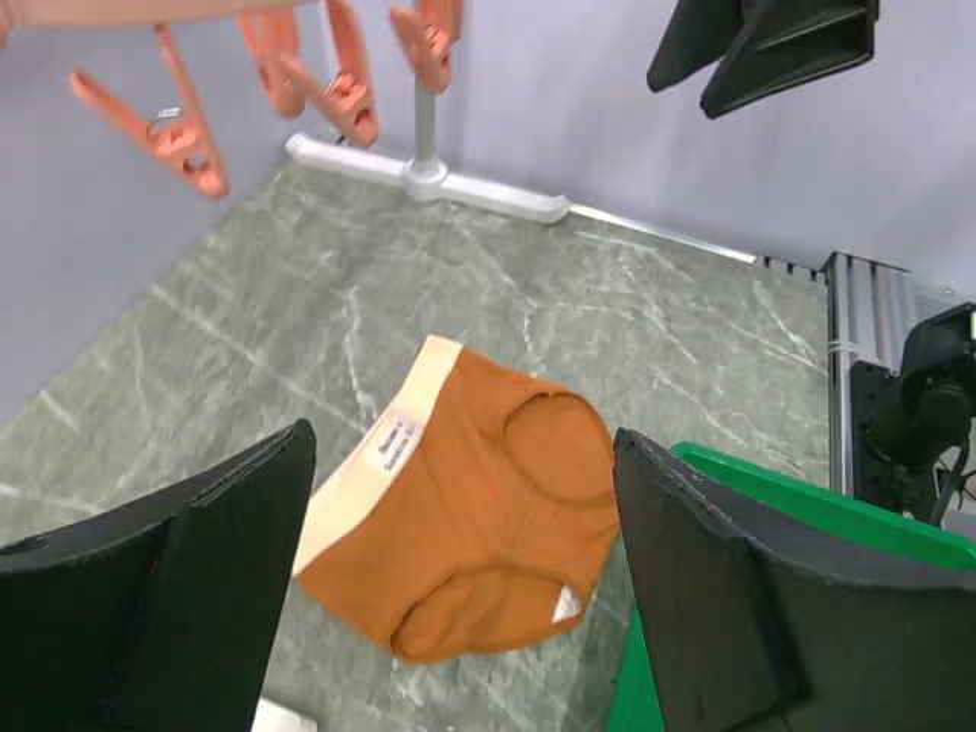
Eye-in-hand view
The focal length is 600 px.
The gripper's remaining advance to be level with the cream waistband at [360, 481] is one hundred sixty-one millimetres.
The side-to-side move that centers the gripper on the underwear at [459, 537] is seventeen millimetres left.
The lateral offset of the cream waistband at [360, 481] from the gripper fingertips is one hundred millimetres left.
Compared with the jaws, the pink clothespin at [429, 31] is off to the left.
